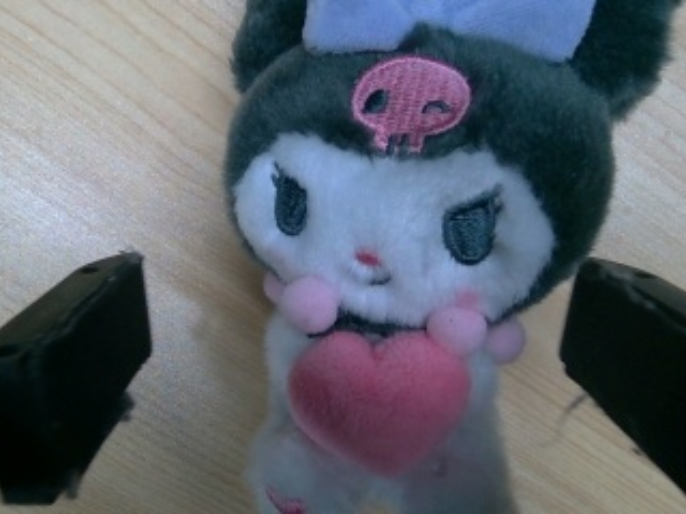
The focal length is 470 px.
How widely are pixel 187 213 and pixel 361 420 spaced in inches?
2.87

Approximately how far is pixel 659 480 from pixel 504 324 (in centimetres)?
9.5

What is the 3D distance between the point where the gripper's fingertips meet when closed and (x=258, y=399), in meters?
0.044

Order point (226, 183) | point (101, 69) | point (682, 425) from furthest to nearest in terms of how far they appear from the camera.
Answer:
point (101, 69)
point (226, 183)
point (682, 425)

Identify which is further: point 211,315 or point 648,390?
point 211,315

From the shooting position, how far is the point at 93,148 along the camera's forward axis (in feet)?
0.380

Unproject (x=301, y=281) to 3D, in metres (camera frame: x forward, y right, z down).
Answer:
(0.084, -0.008, 0.004)

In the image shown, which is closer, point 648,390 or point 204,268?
point 648,390

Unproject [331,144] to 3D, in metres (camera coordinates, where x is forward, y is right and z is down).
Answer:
(0.078, -0.002, -0.019)

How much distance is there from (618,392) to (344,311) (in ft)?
0.151

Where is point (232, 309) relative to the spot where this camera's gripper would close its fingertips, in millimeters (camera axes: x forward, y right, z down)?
(11, -32, 8)

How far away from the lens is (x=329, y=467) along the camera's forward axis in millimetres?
75

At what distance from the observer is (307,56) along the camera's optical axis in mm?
83

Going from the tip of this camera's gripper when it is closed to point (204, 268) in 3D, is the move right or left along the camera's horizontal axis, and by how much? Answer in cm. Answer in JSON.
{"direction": "left", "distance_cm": 3.9}

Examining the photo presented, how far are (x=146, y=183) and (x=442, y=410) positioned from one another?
0.090 metres

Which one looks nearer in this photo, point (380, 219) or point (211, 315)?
point (380, 219)

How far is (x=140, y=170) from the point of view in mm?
117

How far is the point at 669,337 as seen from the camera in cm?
6.6

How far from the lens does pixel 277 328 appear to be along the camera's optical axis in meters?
0.078

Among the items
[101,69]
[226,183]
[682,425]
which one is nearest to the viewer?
[682,425]

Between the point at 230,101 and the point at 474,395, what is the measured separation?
3.54 inches

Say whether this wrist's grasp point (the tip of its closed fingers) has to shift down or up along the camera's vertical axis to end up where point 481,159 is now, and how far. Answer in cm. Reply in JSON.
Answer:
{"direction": "up", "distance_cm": 2.1}

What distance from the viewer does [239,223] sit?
0.091m

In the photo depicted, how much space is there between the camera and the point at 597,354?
0.081m

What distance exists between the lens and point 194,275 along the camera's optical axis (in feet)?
0.401

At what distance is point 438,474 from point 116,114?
109 mm

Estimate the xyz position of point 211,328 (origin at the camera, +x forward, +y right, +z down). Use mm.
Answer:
(124, -36, 19)
